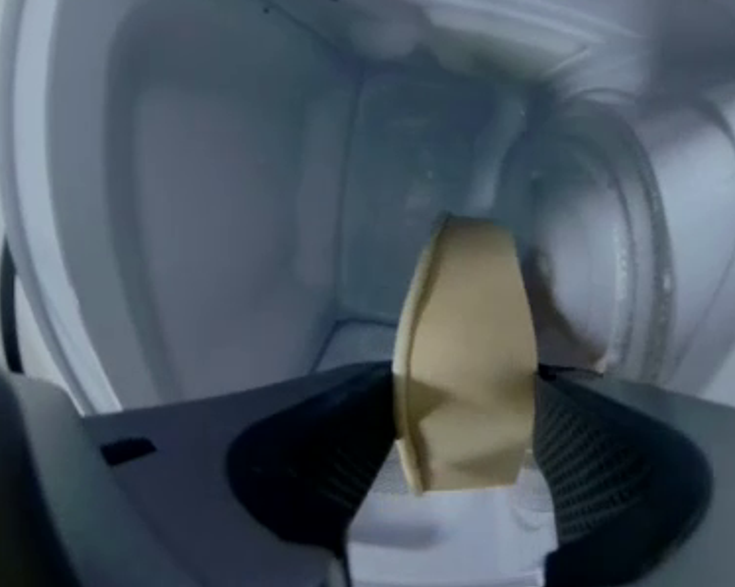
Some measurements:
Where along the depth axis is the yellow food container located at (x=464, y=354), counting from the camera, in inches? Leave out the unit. 3.7
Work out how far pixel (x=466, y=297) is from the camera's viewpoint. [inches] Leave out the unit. 3.8
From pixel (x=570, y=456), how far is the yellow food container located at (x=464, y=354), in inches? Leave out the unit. 1.7
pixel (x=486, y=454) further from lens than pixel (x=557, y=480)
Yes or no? yes
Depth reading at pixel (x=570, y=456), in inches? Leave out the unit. 2.6
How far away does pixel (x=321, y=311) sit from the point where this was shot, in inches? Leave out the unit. 12.5
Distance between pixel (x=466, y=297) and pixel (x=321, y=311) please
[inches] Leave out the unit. 9.3
